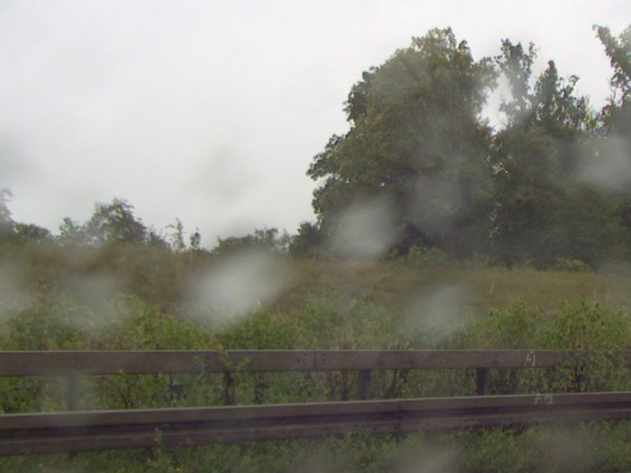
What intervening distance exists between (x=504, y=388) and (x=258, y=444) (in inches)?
104

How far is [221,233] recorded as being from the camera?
42.4m

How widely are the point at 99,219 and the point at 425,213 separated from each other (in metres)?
23.4

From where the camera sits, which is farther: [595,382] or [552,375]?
[595,382]

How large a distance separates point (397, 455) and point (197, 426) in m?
1.72

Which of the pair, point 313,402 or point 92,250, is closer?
point 313,402

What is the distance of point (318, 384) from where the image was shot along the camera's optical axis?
24.6ft

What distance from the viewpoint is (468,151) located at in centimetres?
5818

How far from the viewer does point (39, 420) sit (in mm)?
6266

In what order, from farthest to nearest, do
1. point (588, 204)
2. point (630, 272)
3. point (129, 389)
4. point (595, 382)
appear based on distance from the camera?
point (588, 204)
point (630, 272)
point (595, 382)
point (129, 389)

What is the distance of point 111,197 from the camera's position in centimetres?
6041

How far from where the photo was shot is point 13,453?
249 inches

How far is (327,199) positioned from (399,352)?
62.1 meters

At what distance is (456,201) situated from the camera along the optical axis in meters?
56.2

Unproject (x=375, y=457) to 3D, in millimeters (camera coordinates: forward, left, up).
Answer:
(7044, -521, -1821)

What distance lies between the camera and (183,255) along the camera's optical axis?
39.3m

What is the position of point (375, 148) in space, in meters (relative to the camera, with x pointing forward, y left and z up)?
(56.30, -4.09, 5.61)

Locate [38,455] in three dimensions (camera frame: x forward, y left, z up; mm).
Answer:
(6286, 2043, -1564)

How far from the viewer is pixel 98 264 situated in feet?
118

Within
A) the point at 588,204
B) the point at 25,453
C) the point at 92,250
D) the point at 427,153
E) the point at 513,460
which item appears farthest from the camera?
the point at 588,204

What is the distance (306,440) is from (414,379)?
1552 millimetres

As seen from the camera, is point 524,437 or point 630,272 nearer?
point 524,437

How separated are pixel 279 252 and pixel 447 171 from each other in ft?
79.9
